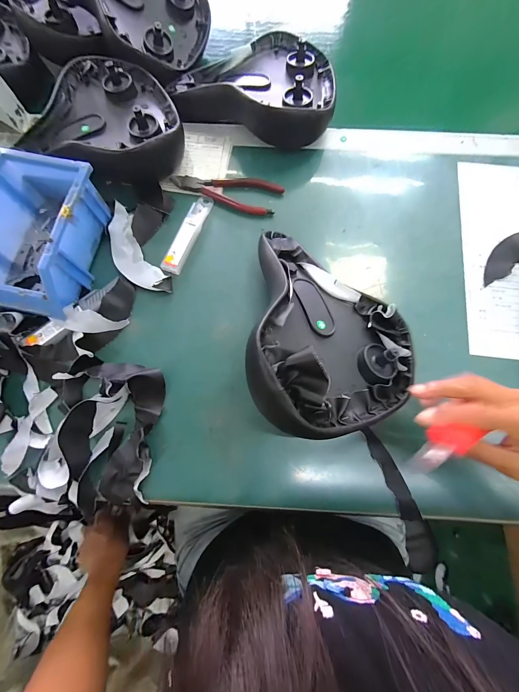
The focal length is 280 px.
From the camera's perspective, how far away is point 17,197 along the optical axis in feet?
1.224

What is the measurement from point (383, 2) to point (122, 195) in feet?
5.678

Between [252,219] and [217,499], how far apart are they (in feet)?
1.190

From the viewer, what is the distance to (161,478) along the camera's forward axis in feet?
1.060

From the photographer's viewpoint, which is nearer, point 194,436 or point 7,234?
point 194,436

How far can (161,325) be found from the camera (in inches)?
14.30

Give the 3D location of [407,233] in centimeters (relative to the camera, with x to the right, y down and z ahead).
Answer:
(20.7, -15.8, 39.8)

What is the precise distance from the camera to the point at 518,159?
0.439 m

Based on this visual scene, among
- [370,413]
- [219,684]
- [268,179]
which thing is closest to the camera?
[219,684]

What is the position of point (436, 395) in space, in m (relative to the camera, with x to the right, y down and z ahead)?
(0.162, 0.045, 0.259)

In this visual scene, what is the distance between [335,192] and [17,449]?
0.517 meters

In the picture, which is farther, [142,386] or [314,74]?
[314,74]

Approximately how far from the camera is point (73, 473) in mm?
307

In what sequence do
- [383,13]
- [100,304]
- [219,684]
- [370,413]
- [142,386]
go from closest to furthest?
[219,684]
[370,413]
[142,386]
[100,304]
[383,13]

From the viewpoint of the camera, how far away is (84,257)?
0.363 metres

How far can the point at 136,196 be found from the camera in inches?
15.90

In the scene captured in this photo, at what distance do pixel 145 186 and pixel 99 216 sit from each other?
8.8 centimetres

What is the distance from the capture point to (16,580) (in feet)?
1.991

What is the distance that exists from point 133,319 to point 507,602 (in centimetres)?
142.9

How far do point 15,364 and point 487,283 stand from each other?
2.033 ft

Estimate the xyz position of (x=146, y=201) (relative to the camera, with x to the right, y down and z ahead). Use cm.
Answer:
(-15.8, -20.1, 39.7)

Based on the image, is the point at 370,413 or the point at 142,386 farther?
the point at 142,386

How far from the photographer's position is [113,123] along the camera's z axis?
38.9 cm
